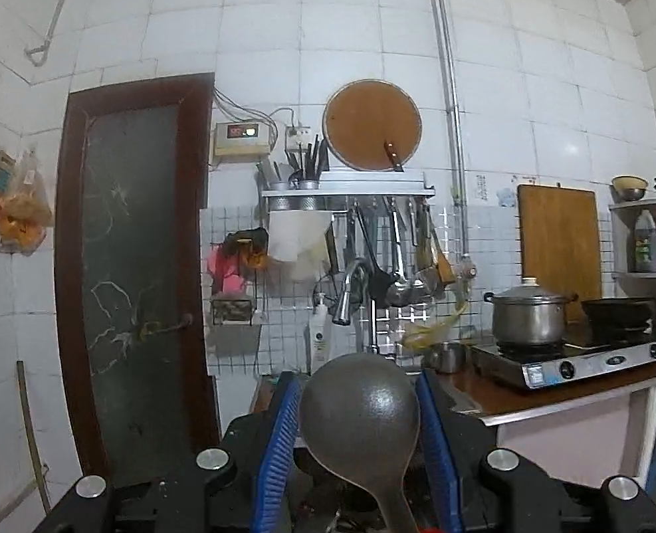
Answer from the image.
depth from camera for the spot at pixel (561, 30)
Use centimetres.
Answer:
Depth: 159.6 centimetres.
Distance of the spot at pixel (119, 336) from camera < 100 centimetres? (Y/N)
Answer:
N
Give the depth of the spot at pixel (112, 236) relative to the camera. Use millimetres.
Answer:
1407 millimetres, roughly.
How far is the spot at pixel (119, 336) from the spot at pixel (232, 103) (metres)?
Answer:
It comes to 0.971 metres.
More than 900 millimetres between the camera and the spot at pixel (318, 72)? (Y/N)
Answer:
Y
